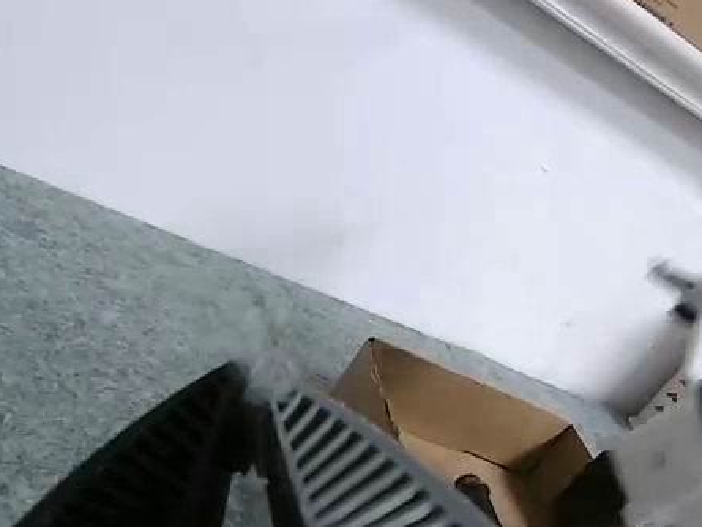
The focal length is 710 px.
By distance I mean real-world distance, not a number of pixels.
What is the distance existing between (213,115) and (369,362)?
18.5 centimetres

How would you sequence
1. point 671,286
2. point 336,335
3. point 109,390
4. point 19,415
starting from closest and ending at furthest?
point 19,415, point 109,390, point 336,335, point 671,286

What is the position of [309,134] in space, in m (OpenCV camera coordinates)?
(-0.027, -0.084, 0.463)

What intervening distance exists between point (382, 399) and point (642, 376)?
0.40 meters

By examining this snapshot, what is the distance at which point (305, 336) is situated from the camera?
0.46 metres

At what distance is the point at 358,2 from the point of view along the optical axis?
42.6 centimetres

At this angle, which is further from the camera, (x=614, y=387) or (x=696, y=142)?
(x=614, y=387)

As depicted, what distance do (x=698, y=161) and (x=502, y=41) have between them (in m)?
0.20

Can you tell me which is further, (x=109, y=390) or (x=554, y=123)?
(x=554, y=123)

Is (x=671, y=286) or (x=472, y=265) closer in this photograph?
(x=472, y=265)

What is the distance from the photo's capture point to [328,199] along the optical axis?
491 mm

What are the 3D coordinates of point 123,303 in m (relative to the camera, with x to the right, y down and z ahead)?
(-0.124, 0.022, 0.379)

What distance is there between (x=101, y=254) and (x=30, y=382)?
125 millimetres

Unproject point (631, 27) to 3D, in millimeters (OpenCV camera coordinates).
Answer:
(167, -141, 443)

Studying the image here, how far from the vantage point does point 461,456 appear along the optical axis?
1.455 feet

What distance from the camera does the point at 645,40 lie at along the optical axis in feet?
1.48

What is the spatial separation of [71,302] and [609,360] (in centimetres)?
47.2

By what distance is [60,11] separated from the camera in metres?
0.39

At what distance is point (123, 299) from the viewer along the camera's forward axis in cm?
38.2

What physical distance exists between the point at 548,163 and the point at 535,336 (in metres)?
0.16

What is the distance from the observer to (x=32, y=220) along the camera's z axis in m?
0.39

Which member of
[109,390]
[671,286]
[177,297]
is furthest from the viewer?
[671,286]

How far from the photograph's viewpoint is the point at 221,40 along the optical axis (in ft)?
1.37
